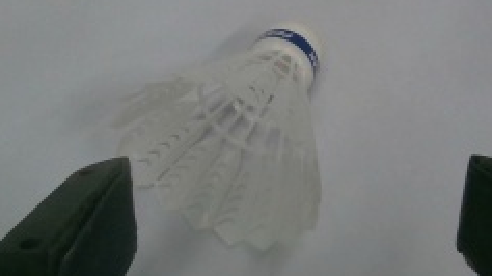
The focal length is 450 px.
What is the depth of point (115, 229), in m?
0.087
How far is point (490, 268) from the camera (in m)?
0.088
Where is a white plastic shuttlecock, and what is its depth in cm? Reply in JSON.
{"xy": [219, 142], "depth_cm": 16.6}
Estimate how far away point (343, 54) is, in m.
0.196
